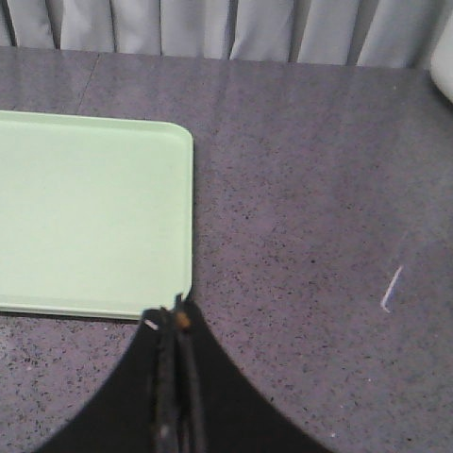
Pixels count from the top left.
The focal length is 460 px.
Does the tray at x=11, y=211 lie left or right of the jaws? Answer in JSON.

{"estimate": "left"}

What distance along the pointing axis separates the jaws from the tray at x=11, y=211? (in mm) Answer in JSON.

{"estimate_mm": 280}

